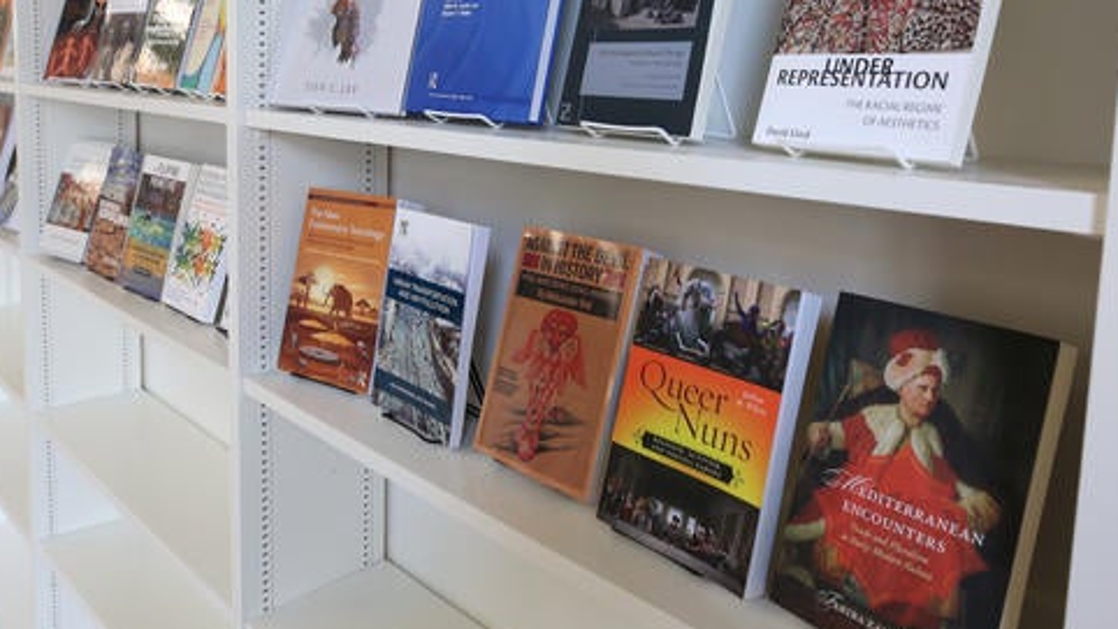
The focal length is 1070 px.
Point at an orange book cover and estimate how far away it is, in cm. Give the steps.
Position in the image: (560, 358)
Endpoints: (539, 481), (583, 237)
Apparent span = √((583 - 539)² + (481 - 237)²) = 248 px
Physical span ≈ 20.9 cm
Distance = focal length × physical span / apparent span = 1070 × 20.9 / 248 = 90.2 cm
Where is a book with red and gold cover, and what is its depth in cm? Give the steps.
Position in the image: (708, 418)
Endpoints: (692, 569), (722, 272)
Apparent span = √((722 - 692)² + (569 - 272)²) = 299 px
Physical span ≈ 21.7 cm
Distance = focal length × physical span / apparent span = 1070 × 21.7 / 299 = 77.7 cm
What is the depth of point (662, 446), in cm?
79.7
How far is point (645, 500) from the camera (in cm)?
80.6
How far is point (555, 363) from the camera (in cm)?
90.0
